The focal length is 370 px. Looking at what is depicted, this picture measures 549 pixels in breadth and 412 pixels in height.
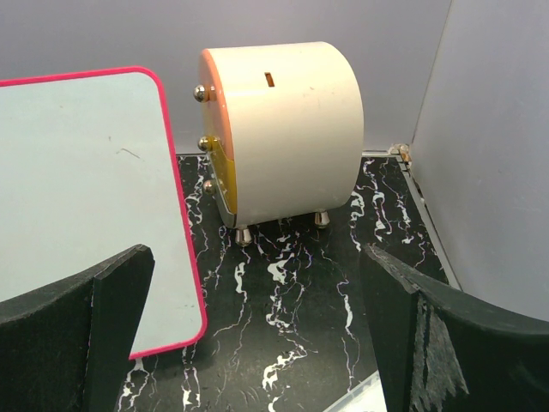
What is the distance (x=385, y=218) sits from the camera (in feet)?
1.985

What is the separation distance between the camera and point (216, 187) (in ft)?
1.779

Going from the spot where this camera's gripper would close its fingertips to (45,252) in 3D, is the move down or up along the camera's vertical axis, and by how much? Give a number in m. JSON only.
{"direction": "down", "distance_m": 0.028}

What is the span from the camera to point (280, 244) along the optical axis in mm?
561

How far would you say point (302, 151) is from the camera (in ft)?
1.436

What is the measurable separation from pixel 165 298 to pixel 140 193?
0.379 ft

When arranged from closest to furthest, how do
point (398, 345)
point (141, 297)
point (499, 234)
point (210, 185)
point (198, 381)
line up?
point (398, 345), point (141, 297), point (198, 381), point (499, 234), point (210, 185)

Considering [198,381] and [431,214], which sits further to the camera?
[431,214]

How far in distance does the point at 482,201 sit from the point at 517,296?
13.2 cm

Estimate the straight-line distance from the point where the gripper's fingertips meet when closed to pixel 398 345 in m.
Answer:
0.065

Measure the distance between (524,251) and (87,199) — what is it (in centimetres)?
46.7

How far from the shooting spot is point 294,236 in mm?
571

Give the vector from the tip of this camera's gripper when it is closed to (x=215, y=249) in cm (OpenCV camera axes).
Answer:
(-7.9, 4.5, 40.3)

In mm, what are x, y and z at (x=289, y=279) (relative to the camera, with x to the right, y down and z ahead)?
(21, 101, 511)

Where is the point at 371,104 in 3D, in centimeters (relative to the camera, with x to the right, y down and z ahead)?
(18.5, -19.4, 71.4)

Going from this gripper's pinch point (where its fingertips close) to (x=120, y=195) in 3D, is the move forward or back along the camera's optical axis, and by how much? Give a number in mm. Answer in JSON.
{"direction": "forward", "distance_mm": 236}

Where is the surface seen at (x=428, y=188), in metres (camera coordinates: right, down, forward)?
(0.277, -0.031, 0.669)

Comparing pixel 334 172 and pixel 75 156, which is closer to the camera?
pixel 75 156

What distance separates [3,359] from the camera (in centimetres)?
6.6

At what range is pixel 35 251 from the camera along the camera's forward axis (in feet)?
1.204

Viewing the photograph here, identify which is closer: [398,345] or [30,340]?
[30,340]

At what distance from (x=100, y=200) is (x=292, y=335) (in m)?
0.266

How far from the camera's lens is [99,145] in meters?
0.378

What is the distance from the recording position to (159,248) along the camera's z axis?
39.7 centimetres

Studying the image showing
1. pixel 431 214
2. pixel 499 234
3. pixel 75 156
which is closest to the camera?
pixel 75 156

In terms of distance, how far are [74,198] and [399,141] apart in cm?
61.6

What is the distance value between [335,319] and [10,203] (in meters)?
0.379
